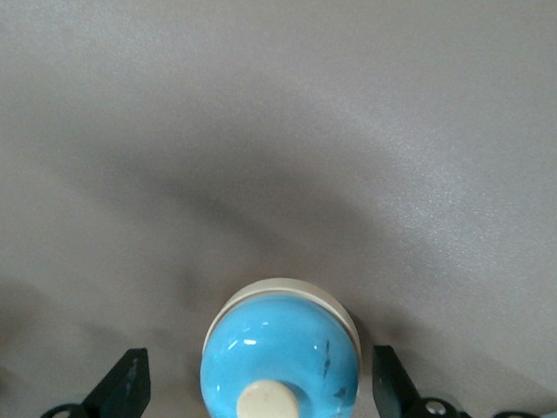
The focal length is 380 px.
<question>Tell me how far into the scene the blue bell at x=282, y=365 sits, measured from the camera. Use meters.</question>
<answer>0.118 meters</answer>
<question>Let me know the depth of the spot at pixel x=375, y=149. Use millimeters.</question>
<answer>148 millimeters</answer>
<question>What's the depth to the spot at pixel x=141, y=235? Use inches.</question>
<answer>6.4 inches</answer>
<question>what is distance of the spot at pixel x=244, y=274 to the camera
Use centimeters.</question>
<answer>15.8 centimeters</answer>
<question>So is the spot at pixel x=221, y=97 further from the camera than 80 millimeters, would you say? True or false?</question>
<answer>True</answer>
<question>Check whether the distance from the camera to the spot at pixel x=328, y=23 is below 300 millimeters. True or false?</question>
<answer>True</answer>
